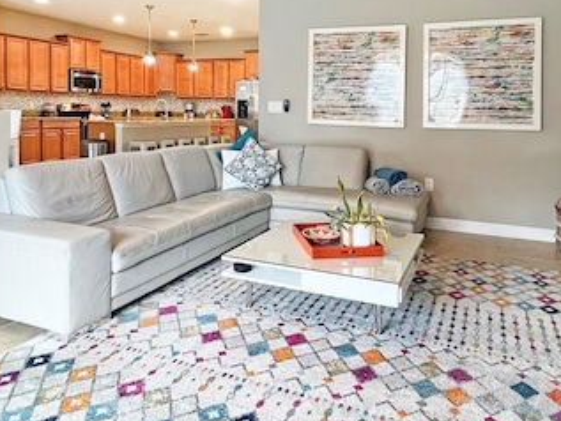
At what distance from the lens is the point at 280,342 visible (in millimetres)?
2423

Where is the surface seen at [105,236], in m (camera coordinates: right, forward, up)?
(-0.91, 2.51, -0.11)

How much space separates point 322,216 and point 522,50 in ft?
7.56

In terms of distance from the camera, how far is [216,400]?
197cm

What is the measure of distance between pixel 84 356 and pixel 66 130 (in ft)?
20.9

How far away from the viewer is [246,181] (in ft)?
14.1

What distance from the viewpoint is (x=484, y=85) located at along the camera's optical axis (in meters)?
4.06

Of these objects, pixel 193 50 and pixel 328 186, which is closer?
pixel 328 186

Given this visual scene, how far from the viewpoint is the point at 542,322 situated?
2.58 m

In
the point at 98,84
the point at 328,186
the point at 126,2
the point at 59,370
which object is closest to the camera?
the point at 59,370

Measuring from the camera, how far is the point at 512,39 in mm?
3861

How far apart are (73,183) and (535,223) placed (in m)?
3.78

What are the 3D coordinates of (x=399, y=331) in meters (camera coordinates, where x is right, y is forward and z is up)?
(0.61, 2.51, -0.59)

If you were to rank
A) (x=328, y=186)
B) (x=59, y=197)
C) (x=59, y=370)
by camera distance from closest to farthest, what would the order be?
(x=59, y=370) < (x=59, y=197) < (x=328, y=186)

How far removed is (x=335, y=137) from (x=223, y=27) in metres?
5.00

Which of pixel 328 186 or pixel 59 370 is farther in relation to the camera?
pixel 328 186

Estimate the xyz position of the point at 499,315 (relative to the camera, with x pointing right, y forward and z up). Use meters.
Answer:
(1.21, 2.65, -0.55)

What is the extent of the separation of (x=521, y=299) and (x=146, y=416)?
7.18 ft

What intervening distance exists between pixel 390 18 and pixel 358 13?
1.09 feet

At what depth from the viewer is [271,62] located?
16.1ft

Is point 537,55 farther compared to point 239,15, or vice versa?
point 239,15

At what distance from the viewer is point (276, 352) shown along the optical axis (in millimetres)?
2322

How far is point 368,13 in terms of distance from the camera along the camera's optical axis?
4340 millimetres
